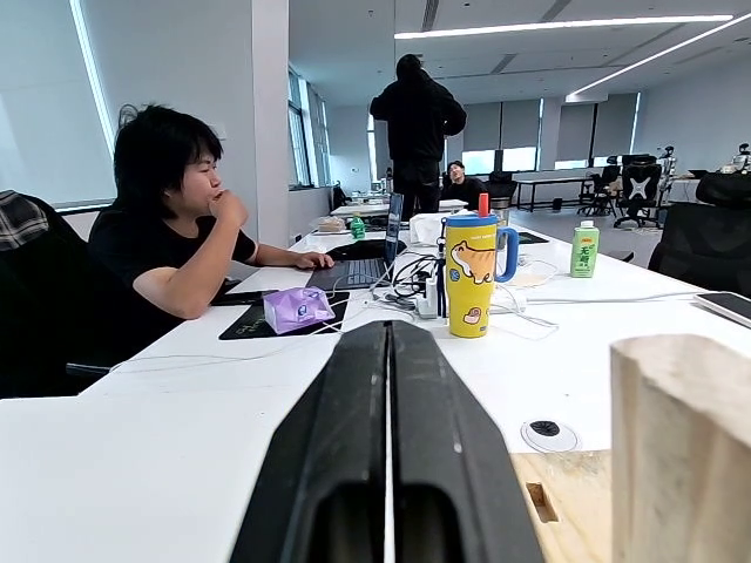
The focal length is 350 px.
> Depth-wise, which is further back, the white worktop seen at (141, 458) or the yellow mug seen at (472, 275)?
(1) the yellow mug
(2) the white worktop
1
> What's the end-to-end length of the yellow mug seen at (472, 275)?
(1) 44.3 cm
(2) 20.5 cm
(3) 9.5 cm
2
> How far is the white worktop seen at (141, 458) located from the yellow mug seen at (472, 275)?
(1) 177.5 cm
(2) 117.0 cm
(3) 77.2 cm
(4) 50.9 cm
4
